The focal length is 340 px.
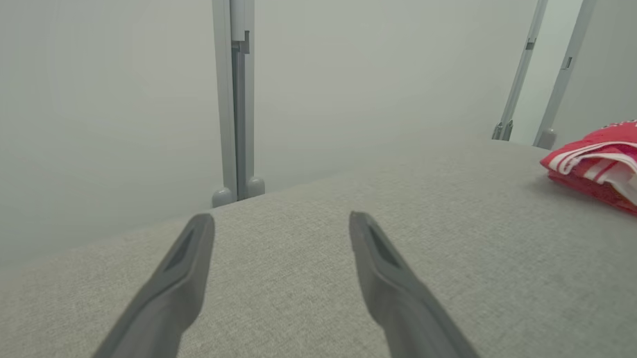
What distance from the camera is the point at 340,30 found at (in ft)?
2.203

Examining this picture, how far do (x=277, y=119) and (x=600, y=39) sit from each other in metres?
0.892

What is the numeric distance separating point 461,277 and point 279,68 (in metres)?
0.500

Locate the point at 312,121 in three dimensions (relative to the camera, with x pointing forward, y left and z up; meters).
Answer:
(0.710, 0.012, 0.122)

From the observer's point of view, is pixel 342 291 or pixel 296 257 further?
pixel 296 257

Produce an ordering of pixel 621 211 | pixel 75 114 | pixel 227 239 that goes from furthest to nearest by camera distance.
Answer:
pixel 75 114 > pixel 621 211 > pixel 227 239

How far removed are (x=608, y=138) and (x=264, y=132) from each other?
49.2 centimetres

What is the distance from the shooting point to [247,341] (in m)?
0.169

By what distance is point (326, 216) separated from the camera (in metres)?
0.300

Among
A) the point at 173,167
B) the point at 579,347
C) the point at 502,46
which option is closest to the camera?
the point at 579,347

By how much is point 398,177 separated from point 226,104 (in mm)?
328

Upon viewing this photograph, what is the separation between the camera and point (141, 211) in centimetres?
52.5

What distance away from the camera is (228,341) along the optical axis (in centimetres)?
16.8

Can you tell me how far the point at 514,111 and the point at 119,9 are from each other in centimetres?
118.1

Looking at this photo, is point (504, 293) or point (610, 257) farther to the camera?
point (610, 257)

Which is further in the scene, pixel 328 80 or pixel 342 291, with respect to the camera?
pixel 328 80

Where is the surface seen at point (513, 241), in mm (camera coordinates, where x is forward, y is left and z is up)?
(279, -155, -49)

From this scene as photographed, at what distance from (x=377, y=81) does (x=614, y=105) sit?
66.4 centimetres

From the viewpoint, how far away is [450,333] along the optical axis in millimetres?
67

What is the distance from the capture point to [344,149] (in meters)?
0.800

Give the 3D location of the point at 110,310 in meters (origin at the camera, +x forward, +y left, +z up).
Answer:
(0.181, 0.120, -0.076)

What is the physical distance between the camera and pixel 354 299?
20.4 cm

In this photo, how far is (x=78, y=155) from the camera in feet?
1.440
